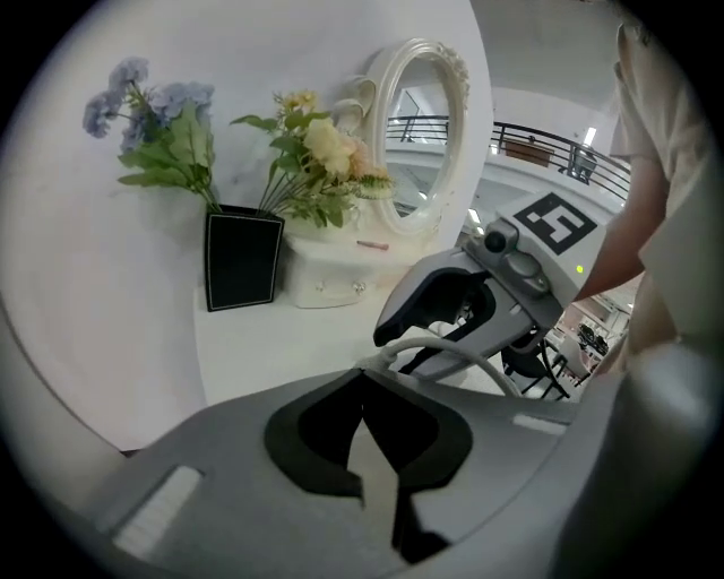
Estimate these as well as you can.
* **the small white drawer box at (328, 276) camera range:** 24.3 centimetres
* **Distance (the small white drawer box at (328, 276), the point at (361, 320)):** 9.3 centimetres
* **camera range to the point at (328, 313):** 26.7 centimetres
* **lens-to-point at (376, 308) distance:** 33.3 centimetres
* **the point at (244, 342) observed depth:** 16.2 centimetres
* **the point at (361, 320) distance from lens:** 28.0 centimetres
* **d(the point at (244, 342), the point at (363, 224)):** 35.8 centimetres
